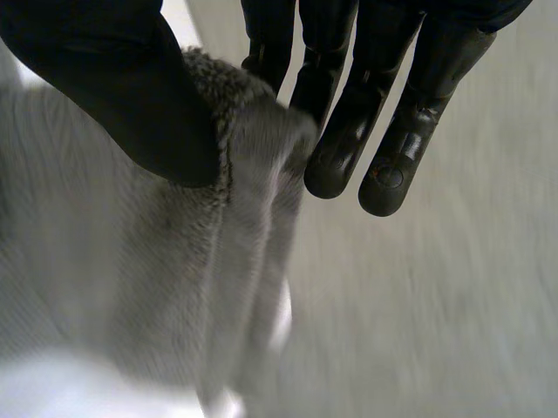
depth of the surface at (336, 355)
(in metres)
0.620 m.
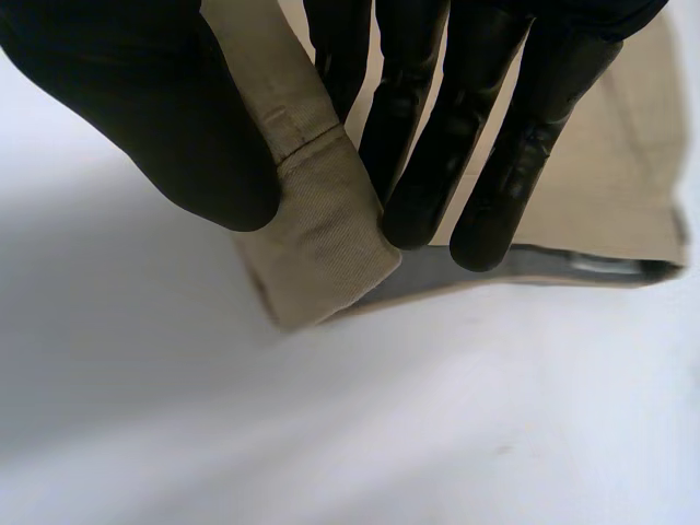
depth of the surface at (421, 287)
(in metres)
0.229 m.
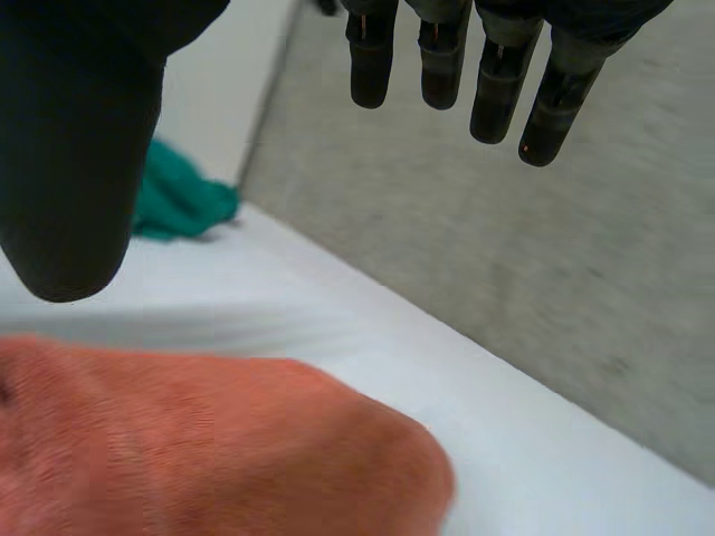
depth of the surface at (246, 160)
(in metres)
0.948 m.
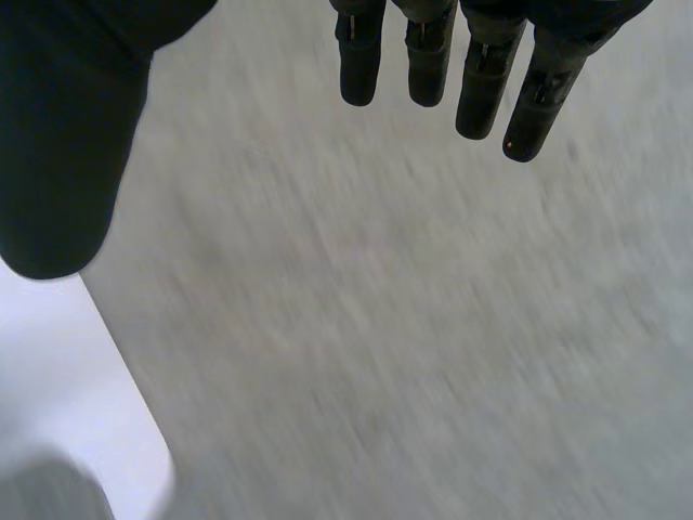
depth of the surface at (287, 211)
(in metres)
0.548 m.
